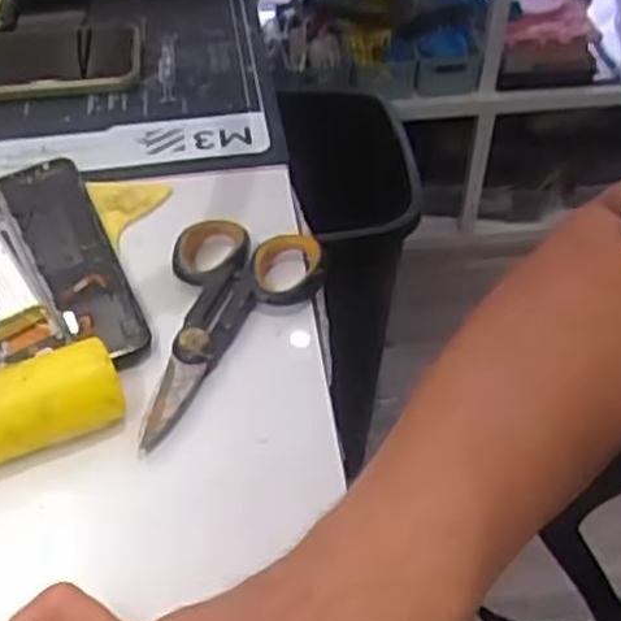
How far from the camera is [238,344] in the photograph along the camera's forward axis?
1.305ft

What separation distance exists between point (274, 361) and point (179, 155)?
0.548 feet

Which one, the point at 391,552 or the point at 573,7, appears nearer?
the point at 391,552

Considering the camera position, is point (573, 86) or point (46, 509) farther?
point (573, 86)

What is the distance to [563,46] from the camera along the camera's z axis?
150.2 centimetres

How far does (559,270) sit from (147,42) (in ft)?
1.180

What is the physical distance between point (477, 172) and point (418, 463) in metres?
1.294

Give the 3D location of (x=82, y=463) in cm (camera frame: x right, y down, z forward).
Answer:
(-9.4, 6.3, 35.0)

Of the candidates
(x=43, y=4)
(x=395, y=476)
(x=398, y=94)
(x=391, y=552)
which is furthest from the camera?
(x=398, y=94)

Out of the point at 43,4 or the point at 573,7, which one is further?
the point at 573,7

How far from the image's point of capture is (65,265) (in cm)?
42.7

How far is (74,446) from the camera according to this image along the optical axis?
35.3 centimetres

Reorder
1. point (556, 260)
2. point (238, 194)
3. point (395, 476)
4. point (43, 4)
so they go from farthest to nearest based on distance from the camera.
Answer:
point (43, 4) → point (238, 194) → point (556, 260) → point (395, 476)

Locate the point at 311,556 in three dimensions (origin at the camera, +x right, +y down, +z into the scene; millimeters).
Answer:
(0, 76, 268)

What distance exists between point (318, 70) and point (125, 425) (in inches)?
43.62

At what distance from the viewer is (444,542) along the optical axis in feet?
0.872

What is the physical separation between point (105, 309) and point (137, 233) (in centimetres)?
6.1

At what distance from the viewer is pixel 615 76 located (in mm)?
1512

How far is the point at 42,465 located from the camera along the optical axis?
346 mm

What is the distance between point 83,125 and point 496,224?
1183 mm

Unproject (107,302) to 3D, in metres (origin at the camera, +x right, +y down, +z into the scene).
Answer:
(-0.098, -0.004, 0.410)

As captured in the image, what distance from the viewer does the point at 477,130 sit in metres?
1.471

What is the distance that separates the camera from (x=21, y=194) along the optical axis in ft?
1.541
